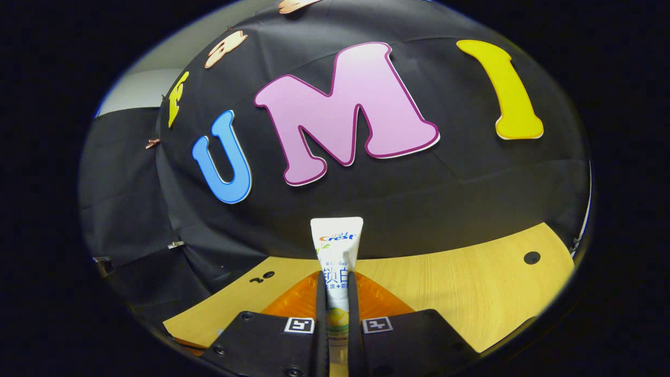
**Question:** What's the z-distance of point (217, 233) from the camera?
**Answer:** Approx. 68.2 cm

**Question:** What's the z-distance of point (300, 295) from the camera?
**Answer:** Approx. 9.1 cm

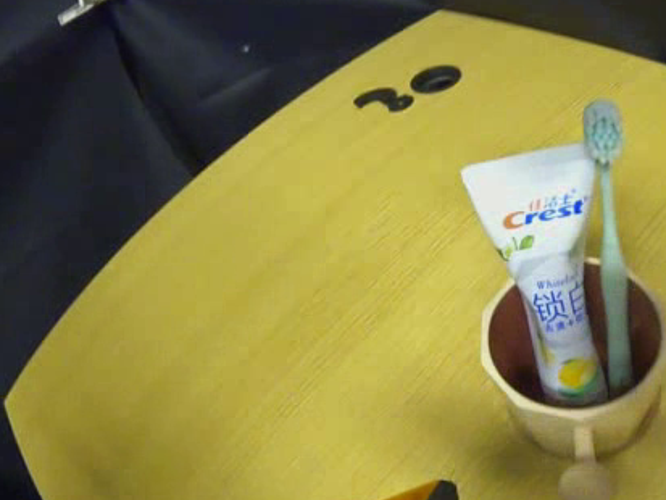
**Question:** What's the z-distance of point (252, 387) from the camera?
**Answer:** Approx. 44.1 cm

**Question:** What's the z-distance of point (621, 220) from the camera?
**Answer:** Approx. 37.1 cm

